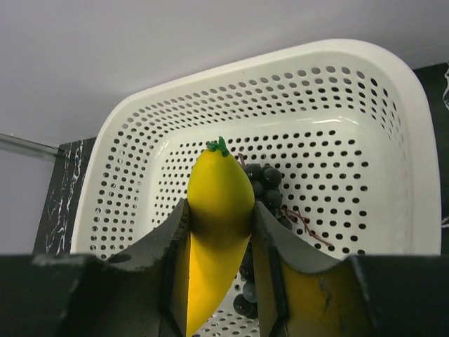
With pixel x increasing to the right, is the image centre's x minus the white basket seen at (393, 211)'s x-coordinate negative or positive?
negative
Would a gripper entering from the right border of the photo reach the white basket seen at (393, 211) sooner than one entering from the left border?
yes
